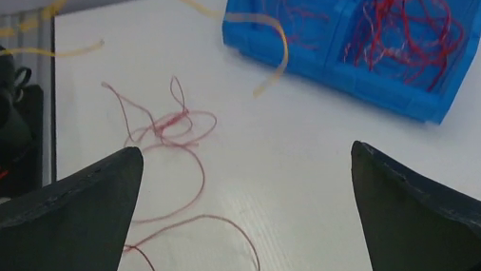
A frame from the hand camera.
Q: What is the Euclidean distance from the gripper fingertips to the blue bin at x=358, y=14? Measure in mm.
A: About 374 millimetres.
